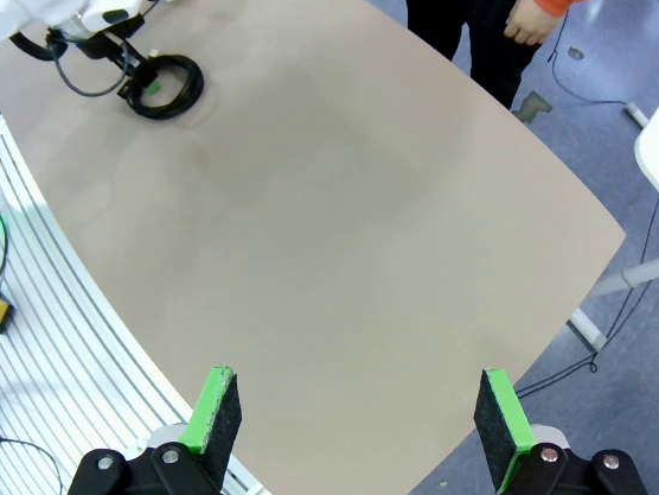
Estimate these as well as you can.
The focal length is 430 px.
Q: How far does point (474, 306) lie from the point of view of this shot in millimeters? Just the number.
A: 513
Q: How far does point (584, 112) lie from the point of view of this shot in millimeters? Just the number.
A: 1580
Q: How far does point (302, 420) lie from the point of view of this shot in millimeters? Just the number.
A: 487
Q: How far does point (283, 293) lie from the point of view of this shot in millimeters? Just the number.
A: 525
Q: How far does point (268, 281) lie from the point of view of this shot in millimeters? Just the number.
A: 528
